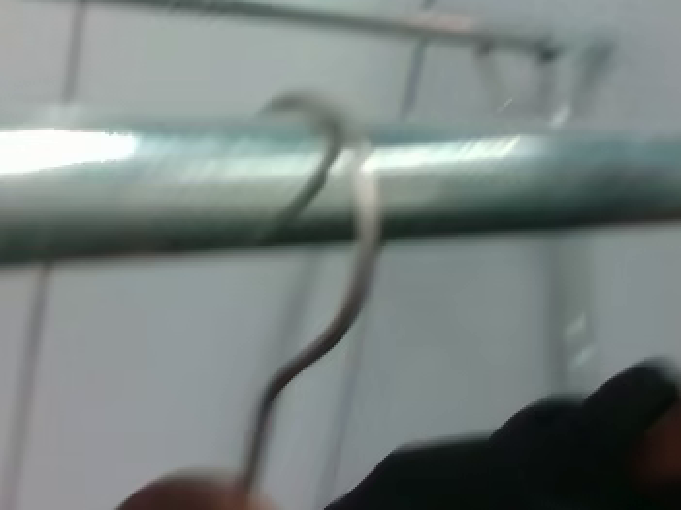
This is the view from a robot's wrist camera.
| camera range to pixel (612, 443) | 48 centimeters |
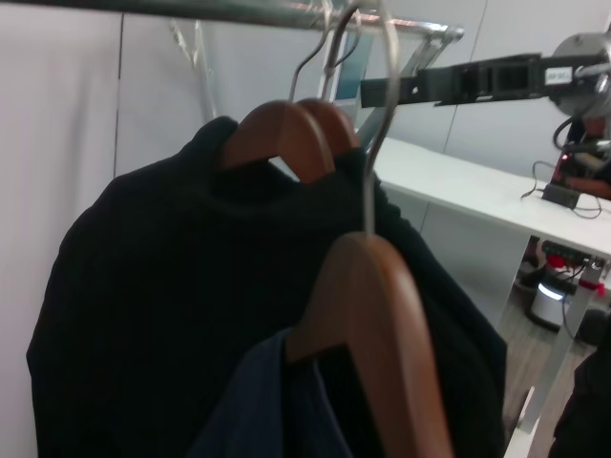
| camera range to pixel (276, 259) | 42 centimeters |
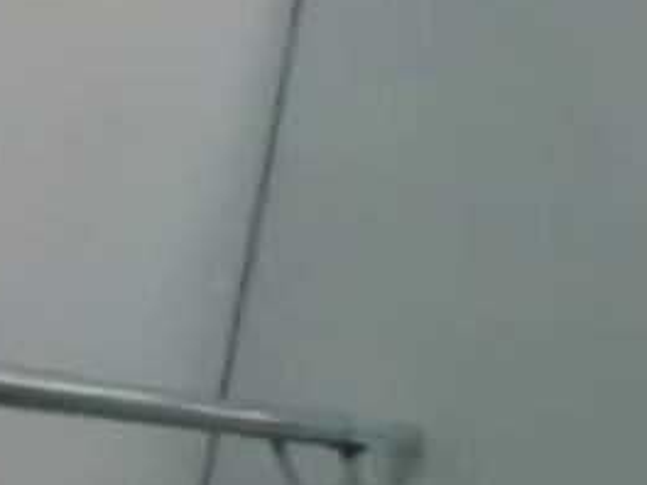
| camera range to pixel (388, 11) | 123 centimeters |
